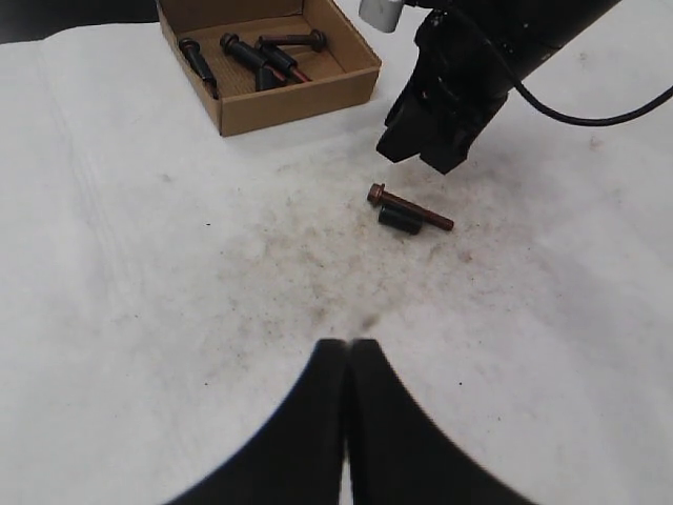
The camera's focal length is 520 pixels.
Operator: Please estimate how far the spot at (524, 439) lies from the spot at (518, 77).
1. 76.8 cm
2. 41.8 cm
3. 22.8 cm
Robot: 3. 22.8 cm
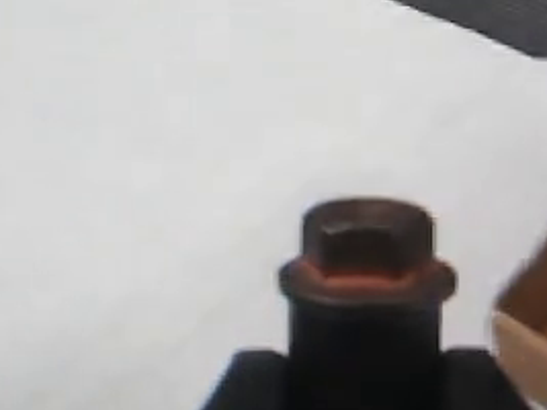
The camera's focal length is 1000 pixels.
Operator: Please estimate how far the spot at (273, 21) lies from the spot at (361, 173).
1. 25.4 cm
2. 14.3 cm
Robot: 2. 14.3 cm
